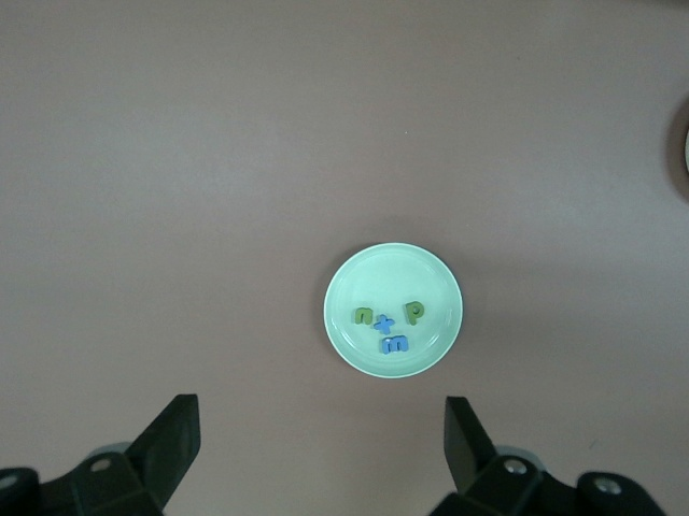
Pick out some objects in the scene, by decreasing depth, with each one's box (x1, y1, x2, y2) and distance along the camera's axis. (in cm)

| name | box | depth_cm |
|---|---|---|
| mint green plate | [324, 243, 463, 378] | 62.2 |
| blue letter | [382, 335, 409, 355] | 62.2 |
| blue plus sign | [374, 315, 395, 334] | 61.9 |
| green letter | [405, 301, 424, 326] | 61.9 |
| green letter | [354, 307, 372, 325] | 61.8 |

